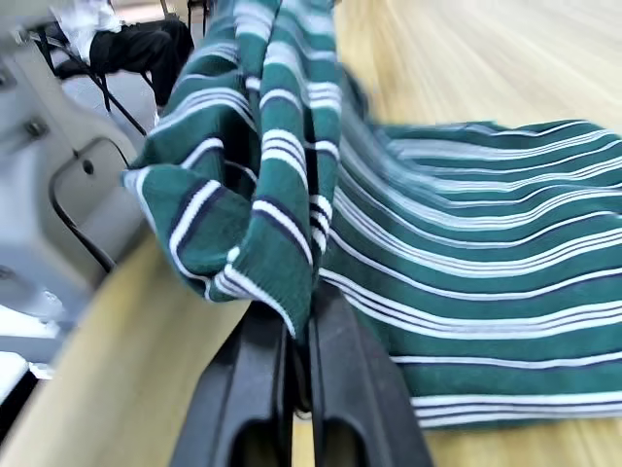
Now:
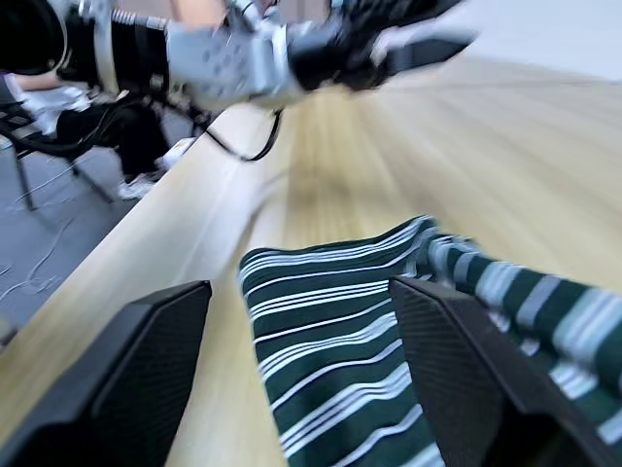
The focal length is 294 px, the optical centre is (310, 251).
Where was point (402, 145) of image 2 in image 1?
[496, 42]
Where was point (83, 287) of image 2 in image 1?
hidden
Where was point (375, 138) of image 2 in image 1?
[463, 35]
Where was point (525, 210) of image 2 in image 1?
out of view
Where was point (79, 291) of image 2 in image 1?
hidden
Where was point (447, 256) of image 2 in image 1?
moved
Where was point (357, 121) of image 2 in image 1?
[437, 19]
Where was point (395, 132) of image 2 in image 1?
[484, 30]
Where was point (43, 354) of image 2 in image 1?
hidden
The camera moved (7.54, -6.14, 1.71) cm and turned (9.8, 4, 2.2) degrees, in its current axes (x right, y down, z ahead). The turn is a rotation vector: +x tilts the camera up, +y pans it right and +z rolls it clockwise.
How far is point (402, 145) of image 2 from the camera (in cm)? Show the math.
Same point in image 1: (496, 42)
Lens distortion: small
Without the rotation = (496, 42) rotated by (-9.8, -4, -2.2) degrees = (446, 111)
Disparity in x = 446 − 402 = 44 px
Pixels from centre = 446 − 310 = 136 px
Depth = (focal length × move right − pixels from centre × move ahead) / disparity = (294 × 7.54 − 136 × 1.71) / 44 = (2216.76 − 232.56) / 44 = 1984.2 / 44 = 45.1 cm
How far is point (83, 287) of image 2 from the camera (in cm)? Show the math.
Same point in image 1: hidden, so can't triangulate
Estimated depth ≈ 24.4 cm
